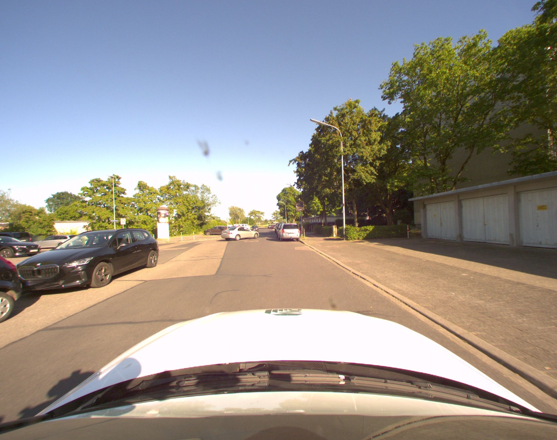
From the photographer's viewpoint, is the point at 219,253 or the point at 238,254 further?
the point at 219,253

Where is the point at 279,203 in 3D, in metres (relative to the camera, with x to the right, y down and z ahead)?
(0.24, -5.45, 77.92)

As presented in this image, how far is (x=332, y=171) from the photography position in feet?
61.8

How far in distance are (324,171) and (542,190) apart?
12.0 meters

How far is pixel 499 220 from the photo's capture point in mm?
10364

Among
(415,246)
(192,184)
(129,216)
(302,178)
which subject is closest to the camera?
(415,246)

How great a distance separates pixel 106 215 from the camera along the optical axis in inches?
1194

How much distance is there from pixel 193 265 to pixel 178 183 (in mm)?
32605

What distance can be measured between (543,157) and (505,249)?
14.6m

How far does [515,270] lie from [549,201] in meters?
5.47

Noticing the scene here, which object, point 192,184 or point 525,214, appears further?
point 192,184

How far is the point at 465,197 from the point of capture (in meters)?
12.2

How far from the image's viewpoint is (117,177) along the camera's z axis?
32735mm

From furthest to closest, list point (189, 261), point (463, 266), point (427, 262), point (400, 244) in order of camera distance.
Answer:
point (400, 244), point (189, 261), point (427, 262), point (463, 266)

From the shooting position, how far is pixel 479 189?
440 inches

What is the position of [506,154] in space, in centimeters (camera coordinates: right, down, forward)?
(2071, -588, 2036)

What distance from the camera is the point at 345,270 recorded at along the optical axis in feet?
21.1

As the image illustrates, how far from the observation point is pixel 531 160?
57.9ft

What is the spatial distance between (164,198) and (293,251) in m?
32.7

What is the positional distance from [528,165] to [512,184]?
13.2m

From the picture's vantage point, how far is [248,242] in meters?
16.6

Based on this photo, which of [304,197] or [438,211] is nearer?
[438,211]

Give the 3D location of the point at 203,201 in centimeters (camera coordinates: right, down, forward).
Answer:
(-1459, -352, 4376)
